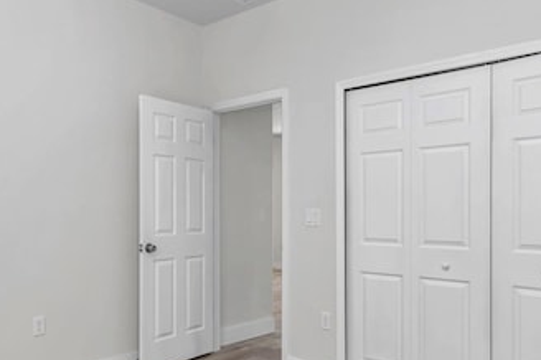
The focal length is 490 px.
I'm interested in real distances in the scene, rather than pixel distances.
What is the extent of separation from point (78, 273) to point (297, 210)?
1.63 metres

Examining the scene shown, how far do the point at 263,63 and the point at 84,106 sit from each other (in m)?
1.39

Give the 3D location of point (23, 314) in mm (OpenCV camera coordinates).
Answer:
(-1591, 867, 3045)

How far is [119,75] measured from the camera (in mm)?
3714

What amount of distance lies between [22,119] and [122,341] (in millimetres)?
1740

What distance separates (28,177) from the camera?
3.12 metres

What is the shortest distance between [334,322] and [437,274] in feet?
2.68

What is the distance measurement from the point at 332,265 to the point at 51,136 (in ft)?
6.91

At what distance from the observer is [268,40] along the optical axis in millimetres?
3895

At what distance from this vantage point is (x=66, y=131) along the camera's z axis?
335 centimetres

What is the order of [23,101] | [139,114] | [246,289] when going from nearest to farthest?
[23,101] → [139,114] → [246,289]

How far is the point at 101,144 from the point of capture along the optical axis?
11.7ft

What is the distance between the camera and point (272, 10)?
12.7 ft

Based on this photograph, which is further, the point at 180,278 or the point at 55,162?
the point at 180,278

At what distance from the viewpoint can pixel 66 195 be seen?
333 cm

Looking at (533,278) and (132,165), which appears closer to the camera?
(533,278)

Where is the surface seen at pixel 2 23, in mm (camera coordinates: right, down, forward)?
(-1692, -976, 3057)

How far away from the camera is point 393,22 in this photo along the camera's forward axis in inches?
128

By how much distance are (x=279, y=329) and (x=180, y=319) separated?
1.47 metres

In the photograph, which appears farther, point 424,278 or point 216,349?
point 216,349

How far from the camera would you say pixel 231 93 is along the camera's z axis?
412 centimetres

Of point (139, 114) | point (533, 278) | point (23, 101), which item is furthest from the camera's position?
point (139, 114)

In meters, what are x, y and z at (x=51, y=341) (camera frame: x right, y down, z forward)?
(-1.47, 1.08, 3.18)
